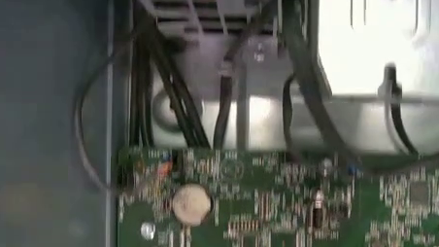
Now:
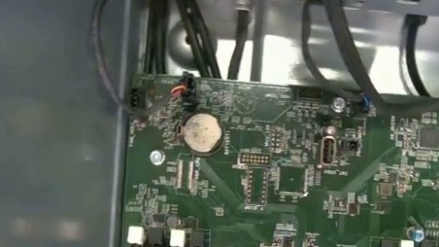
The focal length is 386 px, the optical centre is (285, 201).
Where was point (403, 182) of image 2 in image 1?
[395, 241]
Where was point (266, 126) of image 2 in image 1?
[255, 193]
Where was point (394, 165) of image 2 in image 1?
[385, 224]
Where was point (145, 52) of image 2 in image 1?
[130, 121]
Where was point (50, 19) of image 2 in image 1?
[29, 134]
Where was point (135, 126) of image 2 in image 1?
[124, 201]
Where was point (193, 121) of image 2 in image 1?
[181, 192]
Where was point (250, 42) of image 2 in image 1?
[234, 104]
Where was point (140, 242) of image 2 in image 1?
out of view
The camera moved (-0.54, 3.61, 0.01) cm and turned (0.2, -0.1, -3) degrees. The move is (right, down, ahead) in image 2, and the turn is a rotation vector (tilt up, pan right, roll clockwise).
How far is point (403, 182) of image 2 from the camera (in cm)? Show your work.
Match in image 1: (395, 241)
Lens distortion: small
Corrected for the turn = (395, 241) rotated by (-0.2, 0.1, 3) degrees = (393, 248)
Disparity in y = 248 - 182 = 66 px
Pixels from centre = 248 - 201 = 47 px
Depth = (focal length * move down - pixels from centre * move ahead) / disparity = (386 * 3.61 - 47 * 0.01) / 66 = (1393.46 - 0.47) / 66 = 1392.99 / 66 = 21.1 cm
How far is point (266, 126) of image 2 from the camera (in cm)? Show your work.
Match in image 1: (255, 193)
Lens distortion: small
Corrected for the turn = (255, 193) rotated by (-0.2, 0.1, 3) degrees = (256, 193)
Disparity in y = 193 - 126 = 67 px
Pixels from centre = 193 - 201 = -8 px
Depth = (focal length * move down - pixels from centre * move ahead) / disparity = (386 * 3.61 - (-8) * 0.01) / 67 = (1393.46 - (-0.08)) / 67 = 1393.54 / 67 = 20.8 cm
